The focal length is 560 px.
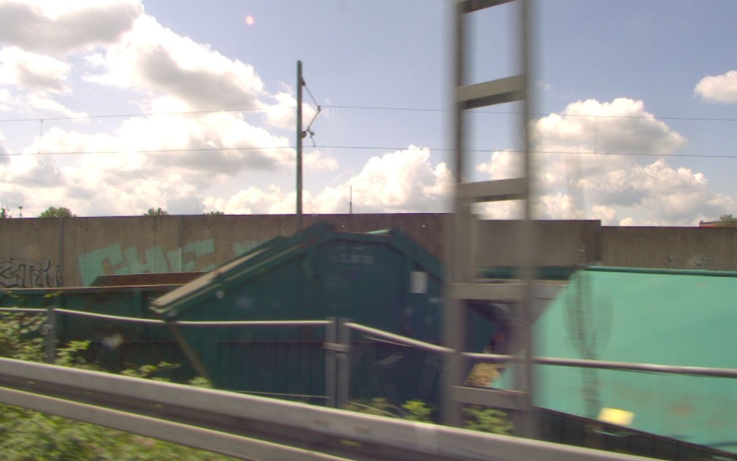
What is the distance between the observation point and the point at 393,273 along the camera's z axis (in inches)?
216

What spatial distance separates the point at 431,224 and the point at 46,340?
17765 millimetres

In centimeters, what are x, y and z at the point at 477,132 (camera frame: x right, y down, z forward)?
(45, -38, 227)

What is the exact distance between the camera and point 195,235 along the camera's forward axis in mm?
24727

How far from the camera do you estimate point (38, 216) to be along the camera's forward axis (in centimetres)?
2655

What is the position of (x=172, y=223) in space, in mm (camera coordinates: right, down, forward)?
(-8630, -279, 24967)

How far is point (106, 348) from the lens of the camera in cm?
675

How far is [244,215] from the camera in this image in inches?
962

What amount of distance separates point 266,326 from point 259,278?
0.87 metres

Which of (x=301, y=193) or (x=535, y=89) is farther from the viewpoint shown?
(x=301, y=193)

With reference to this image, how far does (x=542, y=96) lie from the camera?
6.93 ft

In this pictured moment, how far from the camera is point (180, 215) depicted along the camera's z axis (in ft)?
81.6

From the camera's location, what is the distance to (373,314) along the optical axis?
5325mm

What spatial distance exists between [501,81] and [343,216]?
21.6m

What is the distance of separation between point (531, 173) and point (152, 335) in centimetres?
572

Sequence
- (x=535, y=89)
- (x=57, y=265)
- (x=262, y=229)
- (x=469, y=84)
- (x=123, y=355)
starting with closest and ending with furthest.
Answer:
1. (x=535, y=89)
2. (x=469, y=84)
3. (x=123, y=355)
4. (x=262, y=229)
5. (x=57, y=265)

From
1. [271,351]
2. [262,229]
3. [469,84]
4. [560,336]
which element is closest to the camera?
[469,84]

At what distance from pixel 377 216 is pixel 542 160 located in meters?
21.4

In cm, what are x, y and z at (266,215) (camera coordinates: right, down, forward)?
(-440, -61, 2429)

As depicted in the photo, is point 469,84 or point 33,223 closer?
point 469,84

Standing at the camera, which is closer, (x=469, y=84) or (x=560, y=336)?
(x=469, y=84)

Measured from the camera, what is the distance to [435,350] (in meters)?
5.54

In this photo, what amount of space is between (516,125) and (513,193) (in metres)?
0.25
